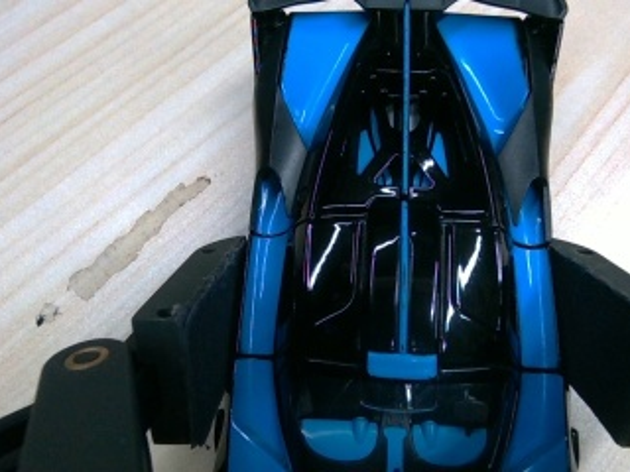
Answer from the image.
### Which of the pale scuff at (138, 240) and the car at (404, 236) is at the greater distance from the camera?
The pale scuff is more distant.

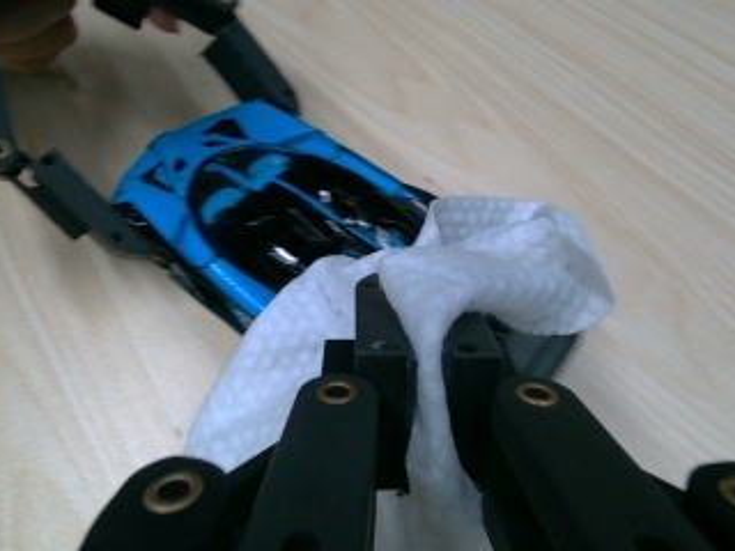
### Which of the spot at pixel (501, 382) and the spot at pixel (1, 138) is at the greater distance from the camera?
The spot at pixel (1, 138) is more distant.

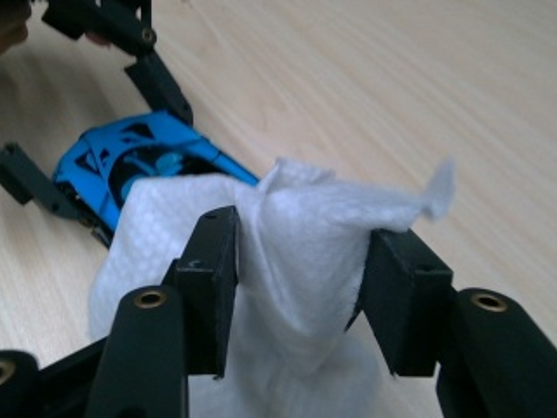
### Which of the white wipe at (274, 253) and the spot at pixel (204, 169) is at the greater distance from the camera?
The spot at pixel (204, 169) is more distant.

